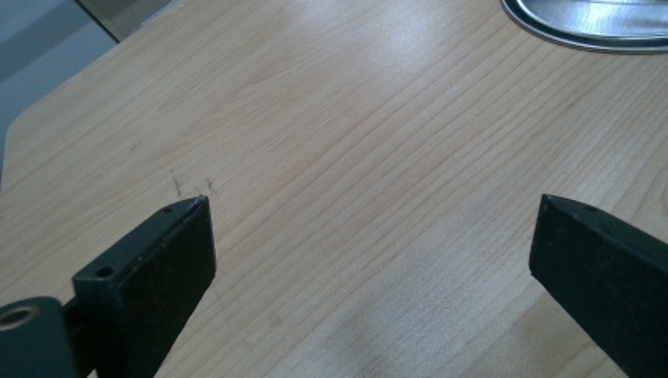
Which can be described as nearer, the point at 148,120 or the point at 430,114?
the point at 430,114

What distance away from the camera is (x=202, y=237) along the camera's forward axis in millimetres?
92

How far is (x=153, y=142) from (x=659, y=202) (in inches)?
11.78

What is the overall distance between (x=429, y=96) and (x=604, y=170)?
3.56 inches

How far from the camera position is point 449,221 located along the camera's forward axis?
153 mm

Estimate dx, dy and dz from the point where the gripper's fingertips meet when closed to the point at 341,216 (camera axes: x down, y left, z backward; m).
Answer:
(0.006, 0.006, -0.060)

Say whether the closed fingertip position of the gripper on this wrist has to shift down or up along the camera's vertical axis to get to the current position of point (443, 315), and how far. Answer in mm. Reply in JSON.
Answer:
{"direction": "down", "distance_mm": 42}

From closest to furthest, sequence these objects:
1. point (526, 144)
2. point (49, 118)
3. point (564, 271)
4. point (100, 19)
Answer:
point (564, 271) → point (526, 144) → point (49, 118) → point (100, 19)

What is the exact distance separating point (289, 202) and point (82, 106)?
0.938ft

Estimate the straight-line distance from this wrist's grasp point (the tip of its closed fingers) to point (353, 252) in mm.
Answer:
53

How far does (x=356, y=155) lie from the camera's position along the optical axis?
19.0 centimetres

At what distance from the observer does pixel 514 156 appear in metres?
0.158

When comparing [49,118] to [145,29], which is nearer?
[49,118]

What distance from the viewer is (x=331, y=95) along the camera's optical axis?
22.2cm

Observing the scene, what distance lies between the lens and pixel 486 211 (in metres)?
0.149

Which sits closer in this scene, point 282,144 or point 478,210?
point 478,210

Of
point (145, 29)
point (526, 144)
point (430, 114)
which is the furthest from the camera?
point (145, 29)

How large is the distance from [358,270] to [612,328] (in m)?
0.099

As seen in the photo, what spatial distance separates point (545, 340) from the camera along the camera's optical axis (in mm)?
119

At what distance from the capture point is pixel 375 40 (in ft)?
0.772

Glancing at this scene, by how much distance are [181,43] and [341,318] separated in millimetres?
317

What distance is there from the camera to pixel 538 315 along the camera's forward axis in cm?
12.3

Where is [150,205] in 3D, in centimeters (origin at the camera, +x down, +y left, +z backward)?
(1.1, 12.3, -22.8)

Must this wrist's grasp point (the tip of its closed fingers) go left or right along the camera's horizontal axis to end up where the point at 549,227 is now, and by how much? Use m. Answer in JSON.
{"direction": "right", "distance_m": 0.044}

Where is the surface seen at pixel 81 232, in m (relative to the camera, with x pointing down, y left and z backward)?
(0.030, 0.178, -0.238)

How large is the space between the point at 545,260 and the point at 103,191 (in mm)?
283

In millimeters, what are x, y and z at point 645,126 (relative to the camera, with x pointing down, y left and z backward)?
(-26, -131, -143)
